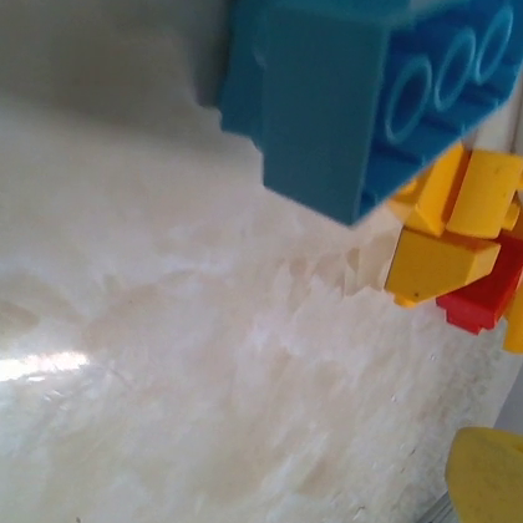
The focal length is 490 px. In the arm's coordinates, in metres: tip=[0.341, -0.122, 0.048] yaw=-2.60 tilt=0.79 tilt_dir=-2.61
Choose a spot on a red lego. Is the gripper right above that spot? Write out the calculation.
Red lego: at (476, 305)
Spot straight below the gripper: (101, 368)
Error right in the picture: about 0.209 m
Error up in the picture: about -0.058 m, ignoring height (the point only appears above the landing spot because of the viewpoint)
Picture right, in the arm's axes = (cos(yaw), sin(yaw)) = (cos(-2.60), sin(-2.60)) = (-0.857, -0.516)
Picture up, in the arm's axes = (-sin(yaw), cos(yaw)) = (0.516, -0.857)
Move = error right * picture right + error up * picture up = 0.209 * (-0.857, -0.516) + (-0.058) * (0.516, -0.857) = (-0.209, -0.058) m
Target = tip + move = (0.341, -0.122) + (-0.209, -0.058) = (0.132, -0.180) m
Distance to move = sqrt((-0.209)^2 + (-0.058)^2) = 0.217 m
Lined up (within 0.02 m)? 0.217 >= 0.02, so no
